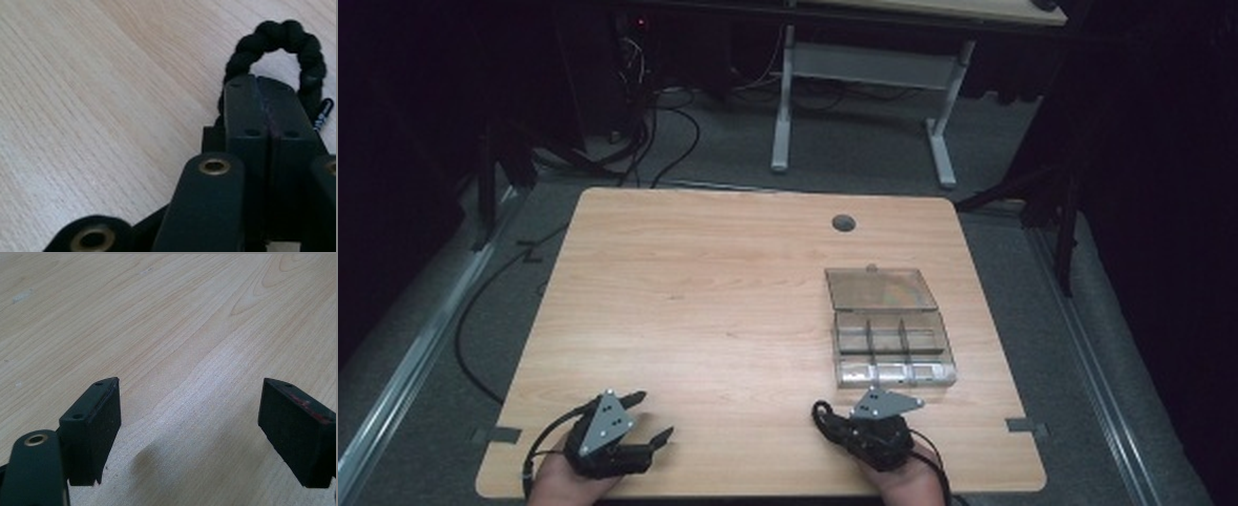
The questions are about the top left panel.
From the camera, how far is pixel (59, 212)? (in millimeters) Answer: I'd say 120 mm.
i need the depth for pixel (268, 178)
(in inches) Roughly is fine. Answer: Roughly 3 in.
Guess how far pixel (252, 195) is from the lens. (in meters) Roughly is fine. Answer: It's roughly 0.08 m from the lens.
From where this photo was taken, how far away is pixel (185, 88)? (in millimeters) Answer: Pixel (185, 88) sits about 130 mm away.
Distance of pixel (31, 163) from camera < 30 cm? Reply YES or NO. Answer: YES.
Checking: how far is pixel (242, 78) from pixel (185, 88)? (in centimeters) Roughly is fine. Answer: It's about 3 cm.
